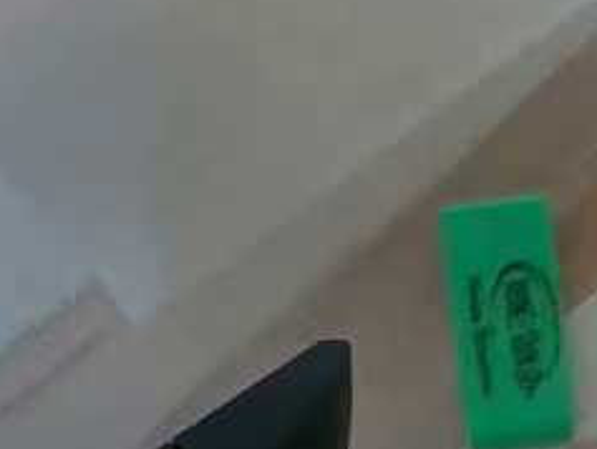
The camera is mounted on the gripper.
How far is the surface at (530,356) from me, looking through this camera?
Somewhere near 140 millimetres.

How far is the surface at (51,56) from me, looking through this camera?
Somewhere near 147 millimetres.

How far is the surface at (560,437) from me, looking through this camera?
Somewhere near 144 millimetres.

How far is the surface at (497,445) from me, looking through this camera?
Somewhere near 147 millimetres.

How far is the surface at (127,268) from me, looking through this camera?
Somewhere near 152 millimetres.

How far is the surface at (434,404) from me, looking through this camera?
Somewhere near 149 millimetres.

